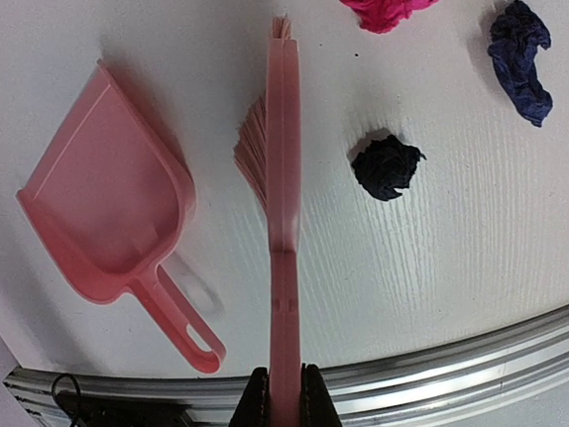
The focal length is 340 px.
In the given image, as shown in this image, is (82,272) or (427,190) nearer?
(427,190)

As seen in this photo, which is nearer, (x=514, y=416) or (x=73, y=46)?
(x=73, y=46)

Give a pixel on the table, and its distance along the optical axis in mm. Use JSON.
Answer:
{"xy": [453, 264], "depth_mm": 210}

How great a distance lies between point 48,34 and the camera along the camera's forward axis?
180mm

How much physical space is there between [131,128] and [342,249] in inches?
6.20

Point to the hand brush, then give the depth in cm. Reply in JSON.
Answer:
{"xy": [283, 174], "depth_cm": 10.6}

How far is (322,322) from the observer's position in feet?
0.782

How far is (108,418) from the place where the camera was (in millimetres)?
279

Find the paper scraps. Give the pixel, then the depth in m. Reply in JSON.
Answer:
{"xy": [387, 167], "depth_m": 0.172}

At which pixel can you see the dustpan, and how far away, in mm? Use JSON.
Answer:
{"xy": [105, 214], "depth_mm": 225}

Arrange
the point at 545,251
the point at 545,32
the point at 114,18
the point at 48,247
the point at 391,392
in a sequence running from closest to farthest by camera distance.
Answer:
the point at 545,32
the point at 114,18
the point at 545,251
the point at 48,247
the point at 391,392

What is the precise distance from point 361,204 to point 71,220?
21.7cm

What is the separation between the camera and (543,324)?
21.7 centimetres

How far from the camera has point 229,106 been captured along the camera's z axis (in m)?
0.189

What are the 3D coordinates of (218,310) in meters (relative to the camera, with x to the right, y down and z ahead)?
(-0.050, 0.073, 0.245)

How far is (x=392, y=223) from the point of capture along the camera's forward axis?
0.671ft

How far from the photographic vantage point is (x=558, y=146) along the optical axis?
0.171 metres

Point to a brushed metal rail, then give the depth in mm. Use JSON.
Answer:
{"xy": [492, 358], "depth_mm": 226}

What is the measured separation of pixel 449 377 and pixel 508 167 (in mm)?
176

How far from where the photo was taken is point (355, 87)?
0.178 meters

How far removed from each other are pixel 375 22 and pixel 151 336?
0.288 meters

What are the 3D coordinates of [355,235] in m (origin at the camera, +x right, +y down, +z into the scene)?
(0.045, 0.014, 0.210)
